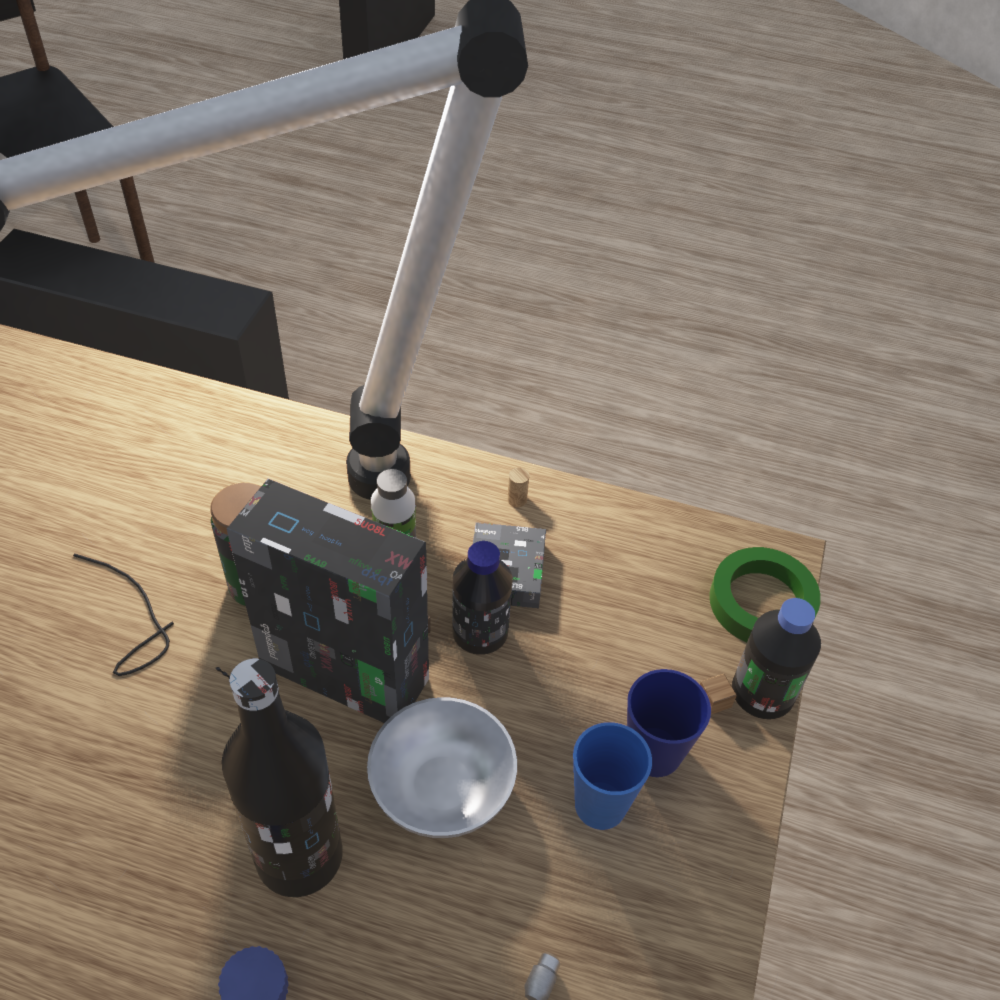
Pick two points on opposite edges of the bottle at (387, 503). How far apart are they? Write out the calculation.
True span ≈ 4.4 cm
Edge pixels: (371, 503), (414, 503)
Span in pixels = 414 - 371 = 43 px
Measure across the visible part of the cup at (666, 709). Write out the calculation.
True span ≈ 8.0 cm
Edge pixels: (650, 671), (686, 754)
Span in pixels = √((686 - 650)² + (754 - 671)²) = 90 px
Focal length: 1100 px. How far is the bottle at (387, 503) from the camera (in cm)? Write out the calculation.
Distance = focal length · true span / span in pixels = 1100 · 4.4 / 43 = 112.6 cm
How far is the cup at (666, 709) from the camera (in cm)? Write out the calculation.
Distance = focal length · true span / span in pixels = 1100 · 8.0 / 90 = 97.8 cm
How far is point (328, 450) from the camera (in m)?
1.266
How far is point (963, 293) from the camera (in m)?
2.758
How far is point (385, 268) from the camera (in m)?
2.734
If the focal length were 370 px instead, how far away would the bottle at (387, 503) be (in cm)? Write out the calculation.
Distance = focal length · true span / span in pixels = 370 · 4.4 / 43 = 37.9 cm
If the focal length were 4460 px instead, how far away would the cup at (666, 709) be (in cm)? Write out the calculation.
Distance = focal length · true span / span in pixels = 4460 · 8.0 / 90 = 396.4 cm
